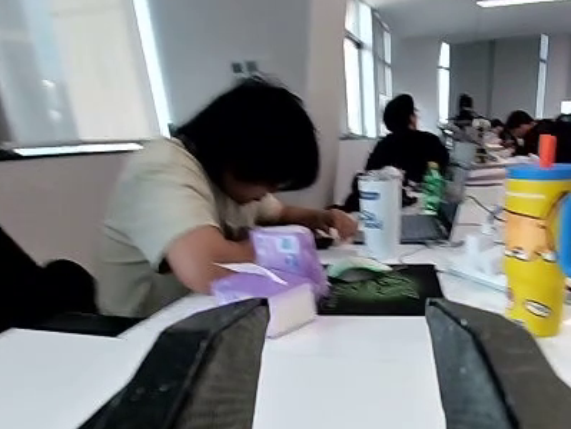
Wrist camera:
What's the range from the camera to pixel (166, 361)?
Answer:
Around 2.7 in.
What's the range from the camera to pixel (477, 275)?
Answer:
Around 27.4 in.
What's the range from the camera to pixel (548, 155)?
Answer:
Around 19.1 in.
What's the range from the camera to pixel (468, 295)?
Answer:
Around 25.9 in.
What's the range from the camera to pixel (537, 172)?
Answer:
Around 18.9 in.
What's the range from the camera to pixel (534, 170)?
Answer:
Around 18.9 in.
